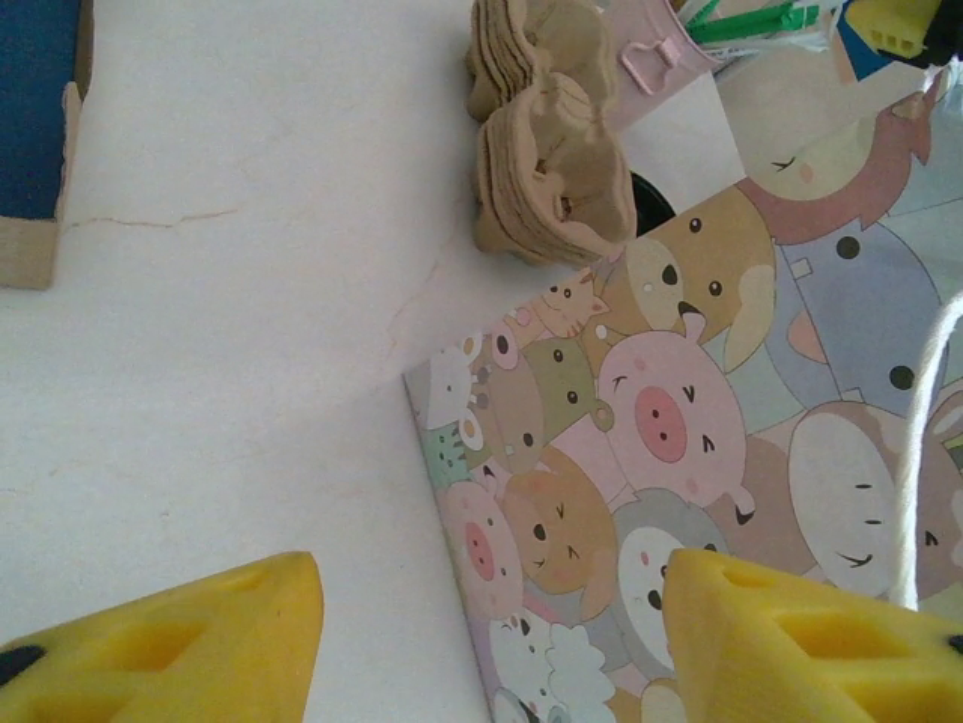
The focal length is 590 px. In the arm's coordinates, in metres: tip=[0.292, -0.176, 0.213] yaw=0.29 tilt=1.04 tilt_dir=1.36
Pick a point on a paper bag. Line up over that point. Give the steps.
Paper bag: at (676, 452)
Going straight down, the gripper lands at: (184, 603)
Error right in the image ≈ 0.110 m
Error up in the image ≈ 0.046 m
Image right, in the arm's axes = (cos(yaw), sin(yaw)) = (cos(0.29), sin(0.29)) = (0.958, 0.286)
Image up, in the arm's axes = (-sin(yaw), cos(yaw)) = (-0.286, 0.958)
Move = error right × image right + error up × image up = 0.110 × (0.958, 0.286) + 0.046 × (-0.286, 0.958) = (0.092, 0.076) m
Goal = tip + move = (0.292, -0.176) + (0.092, 0.076) = (0.384, -0.100) m
Length of the move = √(0.092² + 0.076²) = 0.119 m
Lined up before the move (within 0.02 m)? 0.119 ≥ 0.02, so no
